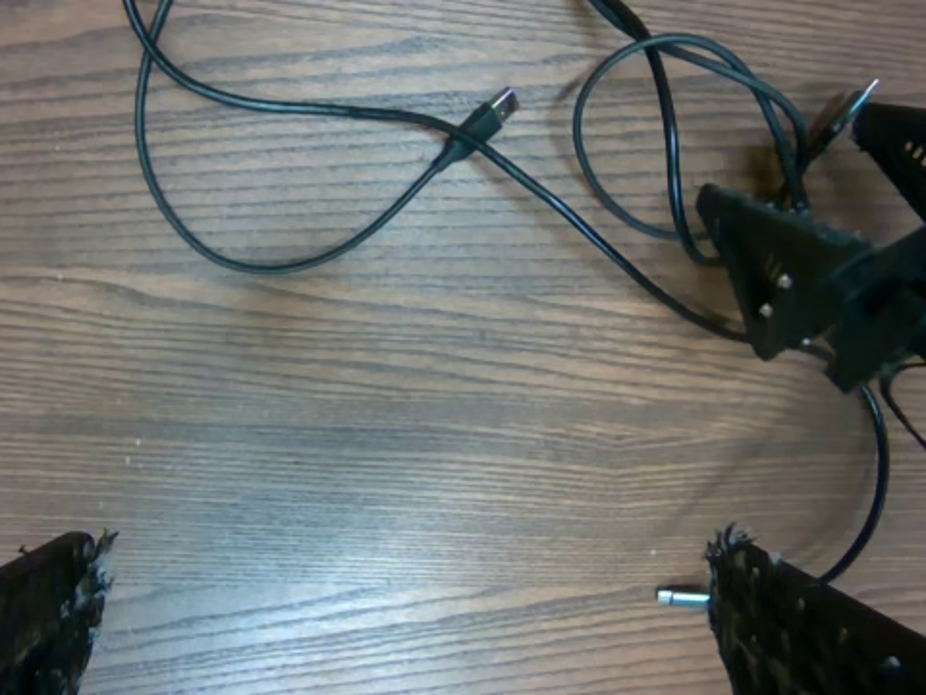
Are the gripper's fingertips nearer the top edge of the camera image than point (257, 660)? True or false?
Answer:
True.
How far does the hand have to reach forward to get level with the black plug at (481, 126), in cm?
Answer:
24.9 centimeters.
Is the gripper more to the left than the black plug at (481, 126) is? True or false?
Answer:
True.
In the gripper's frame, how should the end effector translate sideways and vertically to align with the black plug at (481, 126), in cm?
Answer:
3.3 centimeters to the right, then 3.5 centimeters up.
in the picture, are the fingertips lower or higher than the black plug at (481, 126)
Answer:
Lower.
